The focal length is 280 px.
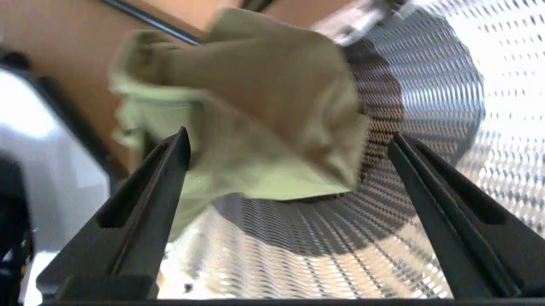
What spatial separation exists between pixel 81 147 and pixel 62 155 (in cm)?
2.6

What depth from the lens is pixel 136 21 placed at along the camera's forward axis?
518mm

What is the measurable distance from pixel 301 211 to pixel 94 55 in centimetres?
48.6

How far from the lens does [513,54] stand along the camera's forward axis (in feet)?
1.191

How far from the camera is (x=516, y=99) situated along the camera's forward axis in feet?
1.278

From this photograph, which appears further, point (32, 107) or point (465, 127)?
point (465, 127)

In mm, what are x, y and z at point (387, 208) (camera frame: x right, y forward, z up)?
(206, 499, -97)

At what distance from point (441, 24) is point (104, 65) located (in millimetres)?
575

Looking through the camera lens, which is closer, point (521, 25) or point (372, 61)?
point (521, 25)

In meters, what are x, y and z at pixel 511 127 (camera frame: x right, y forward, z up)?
(0.355, 0.410, 0.041)

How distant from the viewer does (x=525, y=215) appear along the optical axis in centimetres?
35.7

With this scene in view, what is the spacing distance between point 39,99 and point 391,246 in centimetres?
49.7

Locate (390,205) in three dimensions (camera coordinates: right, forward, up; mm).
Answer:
(214, 502, -92)

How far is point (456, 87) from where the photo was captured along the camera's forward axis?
47.1 centimetres

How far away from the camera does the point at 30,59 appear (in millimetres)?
494

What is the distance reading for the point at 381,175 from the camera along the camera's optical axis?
22.87 inches

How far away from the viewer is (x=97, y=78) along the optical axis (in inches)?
20.99

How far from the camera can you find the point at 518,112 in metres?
0.388

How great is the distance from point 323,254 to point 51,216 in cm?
38.1

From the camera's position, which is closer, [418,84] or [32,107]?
[32,107]

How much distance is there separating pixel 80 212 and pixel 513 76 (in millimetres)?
621
